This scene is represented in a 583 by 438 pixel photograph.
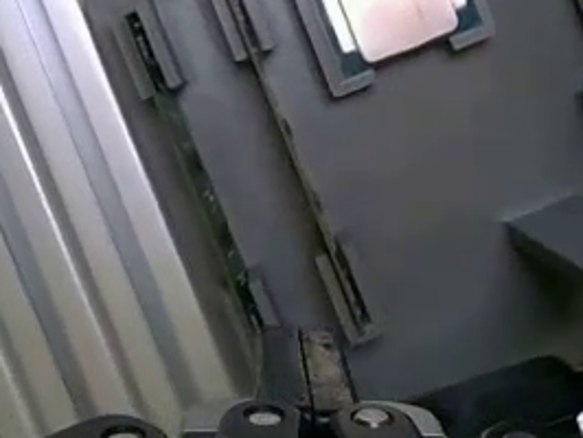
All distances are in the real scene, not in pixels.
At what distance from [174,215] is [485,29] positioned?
0.448 feet

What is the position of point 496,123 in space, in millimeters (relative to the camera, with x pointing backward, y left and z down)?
(-332, -78, -37)

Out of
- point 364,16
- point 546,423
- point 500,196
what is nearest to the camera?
point 546,423

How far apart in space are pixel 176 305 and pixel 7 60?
11.6 centimetres

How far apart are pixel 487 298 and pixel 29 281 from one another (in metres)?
0.18

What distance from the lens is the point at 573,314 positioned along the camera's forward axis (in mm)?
347

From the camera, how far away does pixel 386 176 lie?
1.091 feet

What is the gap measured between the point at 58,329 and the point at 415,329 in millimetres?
139

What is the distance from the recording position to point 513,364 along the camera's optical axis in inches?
13.67

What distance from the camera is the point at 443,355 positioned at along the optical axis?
0.34m

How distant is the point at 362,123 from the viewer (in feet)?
1.08

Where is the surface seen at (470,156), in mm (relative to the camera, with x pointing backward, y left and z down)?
(-334, -68, -24)

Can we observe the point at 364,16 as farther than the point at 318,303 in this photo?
No

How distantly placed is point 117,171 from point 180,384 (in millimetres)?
87

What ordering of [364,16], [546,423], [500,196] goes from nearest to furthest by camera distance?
[546,423] → [364,16] → [500,196]

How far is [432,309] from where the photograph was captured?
34.2 cm

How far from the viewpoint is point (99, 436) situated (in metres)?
0.11

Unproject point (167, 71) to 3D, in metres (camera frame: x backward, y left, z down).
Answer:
(-0.298, 0.044, -0.052)

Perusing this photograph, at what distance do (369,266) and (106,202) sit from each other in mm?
104

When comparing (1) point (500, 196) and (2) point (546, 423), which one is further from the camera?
(1) point (500, 196)

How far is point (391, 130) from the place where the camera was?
33.0 centimetres

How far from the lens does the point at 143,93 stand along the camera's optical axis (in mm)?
300
